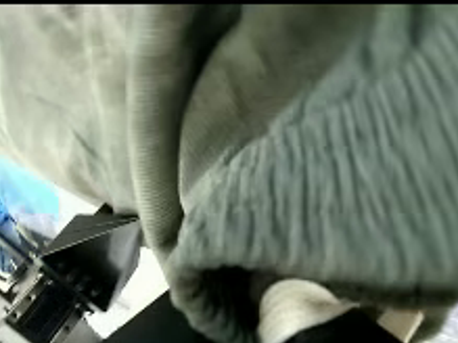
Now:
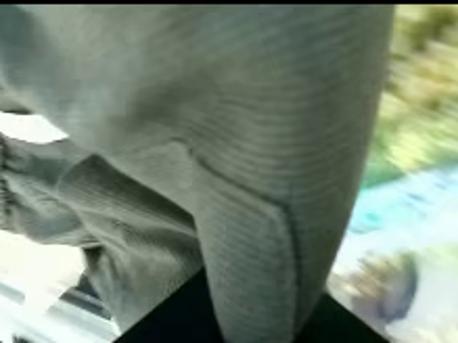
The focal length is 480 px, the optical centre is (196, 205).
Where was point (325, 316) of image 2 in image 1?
on the gripper
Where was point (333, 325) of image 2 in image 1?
on the gripper
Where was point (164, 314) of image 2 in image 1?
on the gripper
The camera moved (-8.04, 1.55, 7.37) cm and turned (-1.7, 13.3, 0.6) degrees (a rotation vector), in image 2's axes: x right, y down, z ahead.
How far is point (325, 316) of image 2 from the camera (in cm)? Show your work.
In image 1: it moves with the camera, so can't triangulate
Depth by eye ≈ 11.2 cm
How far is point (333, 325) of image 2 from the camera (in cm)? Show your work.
In image 1: it moves with the camera, so can't triangulate
Depth by eye ≈ 10.7 cm
